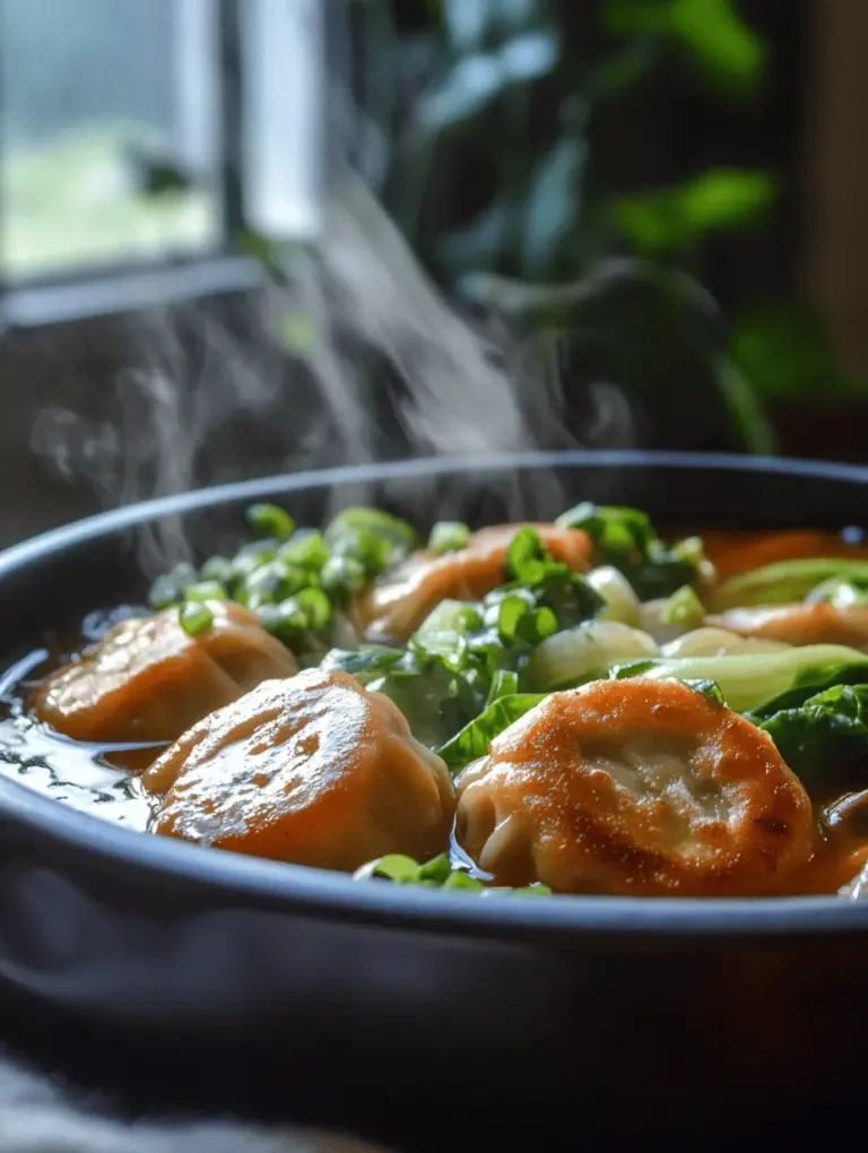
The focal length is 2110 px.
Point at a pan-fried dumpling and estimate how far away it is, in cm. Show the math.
Pixel: (636, 798)
Edge pixels: (457, 785), (809, 808)
Apparent size = sqrt((809 - 457)^2 + (808 - 785)^2) = 353 px
True size: about 6.1 cm
Depth = focal length * true size / apparent size = 2110 * 6.1 / 353 = 36.5 cm
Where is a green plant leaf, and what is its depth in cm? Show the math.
Pixel: (695, 210)
Edge pixels: (623, 231), (775, 187)
Apparent size = sqrt((775 - 623)^2 + (231 - 187)^2) = 158 px
True size: about 6.8 cm
Depth = focal length * true size / apparent size = 2110 * 6.8 / 158 = 90.8 cm
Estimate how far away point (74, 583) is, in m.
0.471
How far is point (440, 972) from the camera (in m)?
0.312
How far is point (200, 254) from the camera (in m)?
0.933
